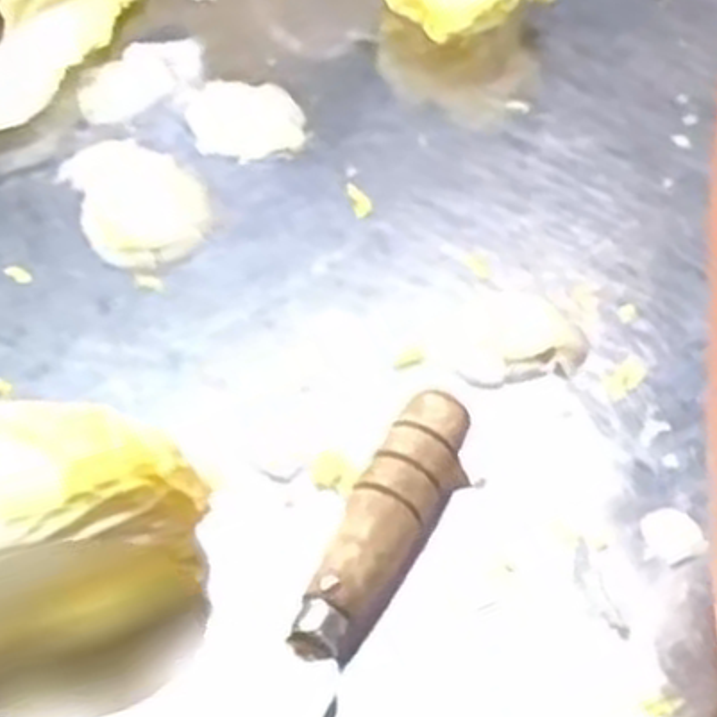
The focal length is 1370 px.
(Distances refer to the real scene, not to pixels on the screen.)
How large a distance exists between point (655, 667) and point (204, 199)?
24.9cm

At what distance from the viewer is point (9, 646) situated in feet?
1.355

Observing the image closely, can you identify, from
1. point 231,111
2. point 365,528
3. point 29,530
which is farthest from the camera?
point 231,111

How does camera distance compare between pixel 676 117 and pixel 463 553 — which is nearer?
pixel 463 553

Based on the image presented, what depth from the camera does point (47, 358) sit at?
48.8cm

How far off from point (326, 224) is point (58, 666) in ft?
0.669

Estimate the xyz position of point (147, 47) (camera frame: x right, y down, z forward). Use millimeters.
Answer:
(-90, -133, 583)

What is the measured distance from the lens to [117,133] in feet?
1.825

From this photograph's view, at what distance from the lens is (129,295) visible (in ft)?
1.678

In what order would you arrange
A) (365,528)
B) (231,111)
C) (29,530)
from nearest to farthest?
(29,530) < (365,528) < (231,111)

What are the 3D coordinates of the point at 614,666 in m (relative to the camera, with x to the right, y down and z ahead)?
(0.079, 0.095, 0.425)

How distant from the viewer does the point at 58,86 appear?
0.562m

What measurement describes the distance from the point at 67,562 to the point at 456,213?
0.740 feet

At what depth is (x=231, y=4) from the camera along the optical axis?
0.619 meters

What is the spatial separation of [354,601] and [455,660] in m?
0.037

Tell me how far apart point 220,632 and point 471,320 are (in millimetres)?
152

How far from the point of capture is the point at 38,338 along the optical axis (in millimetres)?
493

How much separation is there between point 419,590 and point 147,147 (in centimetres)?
22.5

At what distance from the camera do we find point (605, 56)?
0.605m

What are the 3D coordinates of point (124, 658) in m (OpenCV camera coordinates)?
(-0.074, 0.095, 0.433)

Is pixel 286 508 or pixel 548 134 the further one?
pixel 548 134

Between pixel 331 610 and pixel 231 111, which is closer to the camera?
pixel 331 610

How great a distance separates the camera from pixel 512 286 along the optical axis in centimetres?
52.1
